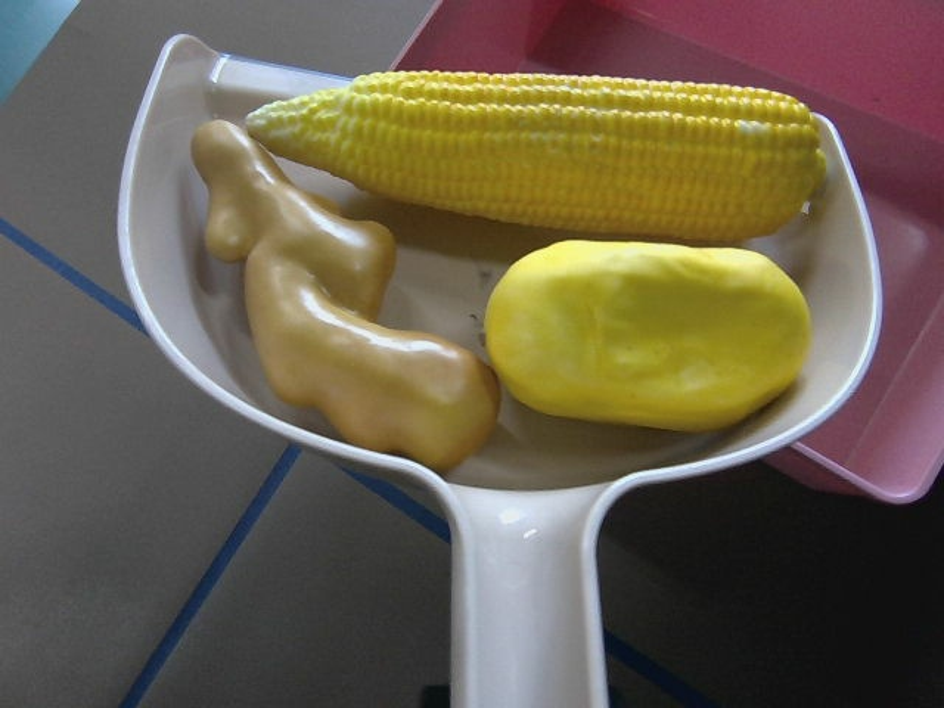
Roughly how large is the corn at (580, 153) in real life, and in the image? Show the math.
True size ~ 17.8 cm
Edge pixels: (251, 133), (823, 169)
Size in the image = sqrt((823 - 251)**2 + (169 - 133)**2) = 573 px
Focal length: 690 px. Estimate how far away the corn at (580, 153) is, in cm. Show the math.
Distance from the camera = focal length * true size / size in the image = 690 * 17.8 / 573 = 21.4 cm
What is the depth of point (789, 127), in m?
0.203
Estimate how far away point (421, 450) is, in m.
0.181
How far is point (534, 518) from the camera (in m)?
0.145
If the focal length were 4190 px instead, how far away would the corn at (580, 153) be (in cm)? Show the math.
Distance from the camera = focal length * true size / size in the image = 4190 * 17.8 / 573 = 130.2 cm
